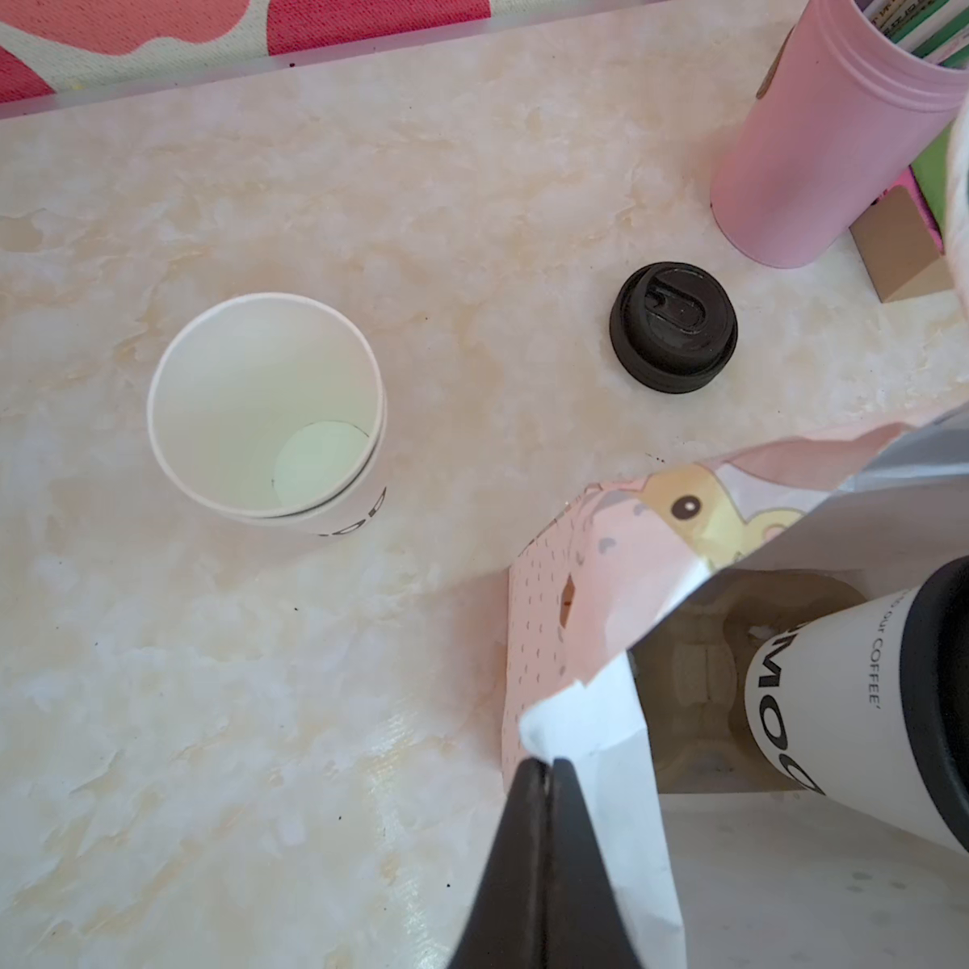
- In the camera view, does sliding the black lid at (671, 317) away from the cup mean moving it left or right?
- right
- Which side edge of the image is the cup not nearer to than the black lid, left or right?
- right
